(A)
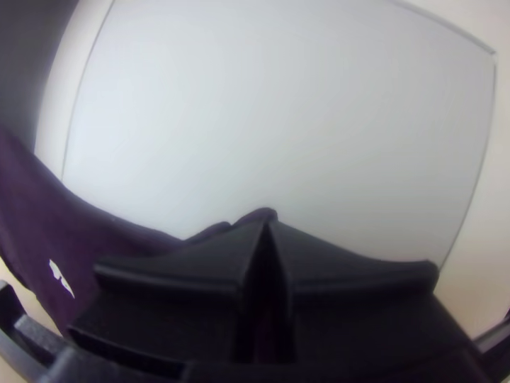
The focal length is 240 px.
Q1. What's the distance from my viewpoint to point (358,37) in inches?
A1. 25.0 inches.

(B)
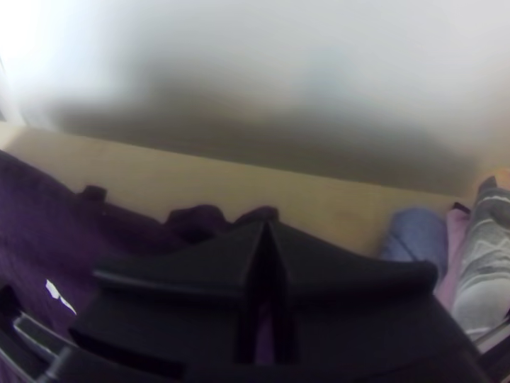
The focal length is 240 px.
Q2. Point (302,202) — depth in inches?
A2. 8.6 inches.

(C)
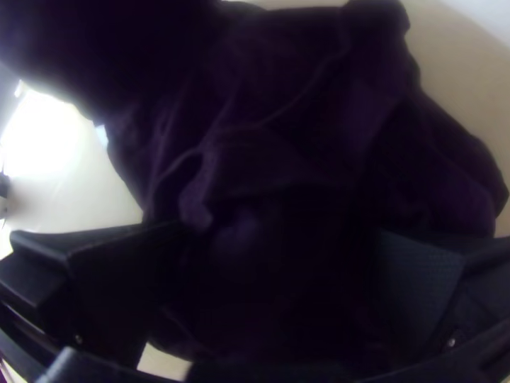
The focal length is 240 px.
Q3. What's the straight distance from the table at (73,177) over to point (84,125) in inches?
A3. 2.5 inches.

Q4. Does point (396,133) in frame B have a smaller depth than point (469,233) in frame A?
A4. Yes.

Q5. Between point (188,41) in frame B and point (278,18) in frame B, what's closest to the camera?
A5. Point (278,18) in frame B.

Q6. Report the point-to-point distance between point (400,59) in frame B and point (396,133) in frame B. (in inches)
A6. 5.7 inches.

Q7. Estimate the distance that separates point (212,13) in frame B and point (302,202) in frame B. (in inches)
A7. 11.5 inches.

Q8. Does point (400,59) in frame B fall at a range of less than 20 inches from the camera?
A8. Yes.

